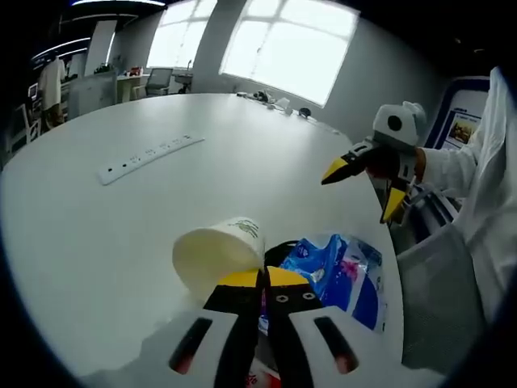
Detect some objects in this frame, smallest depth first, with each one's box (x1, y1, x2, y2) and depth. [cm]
1. blue plastic package: [280, 234, 386, 332], 16.2 cm
2. black round object: [388, 116, 402, 131], 17.6 cm
3. black round object: [265, 240, 298, 267], 21.1 cm
4. gray office chair: [133, 68, 174, 99], 193.7 cm

